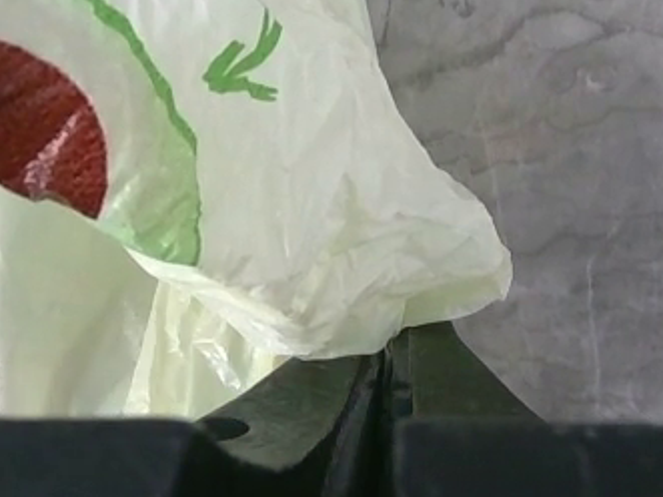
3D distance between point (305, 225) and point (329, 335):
0.8 inches
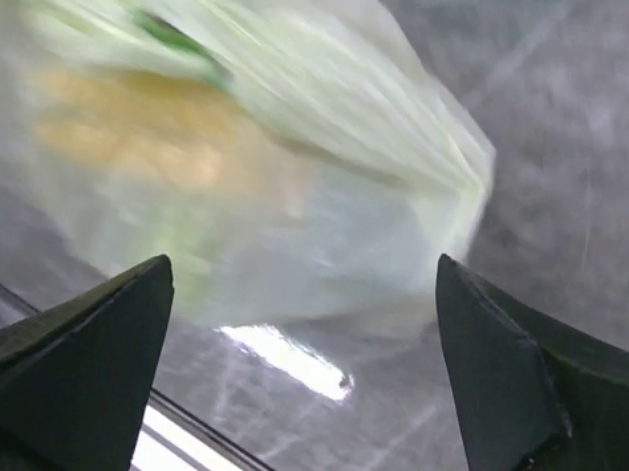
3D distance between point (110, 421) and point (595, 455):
3.5 inches
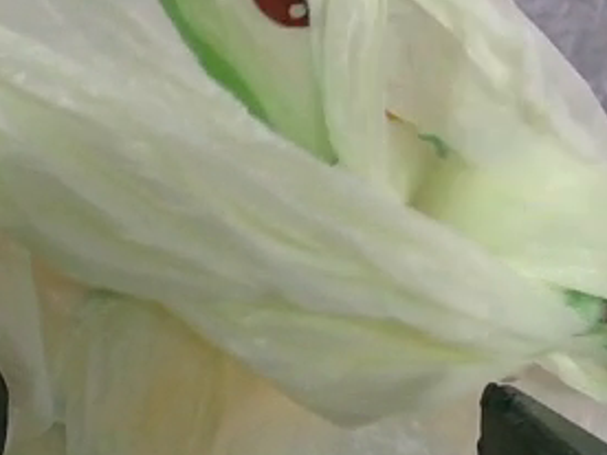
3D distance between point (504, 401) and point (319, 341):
1.5 inches
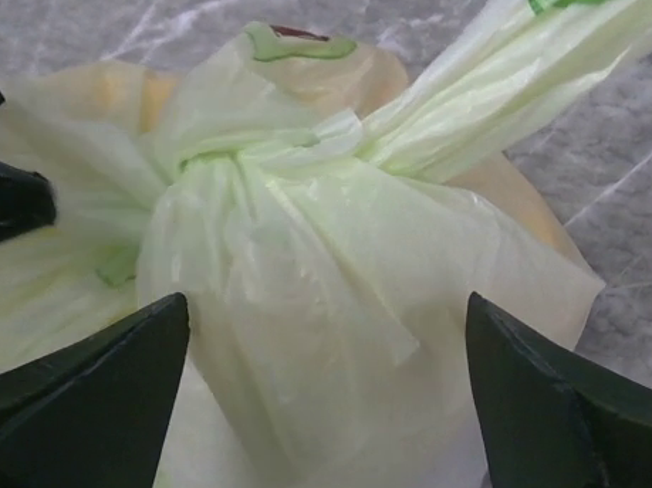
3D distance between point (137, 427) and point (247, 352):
1.5 inches
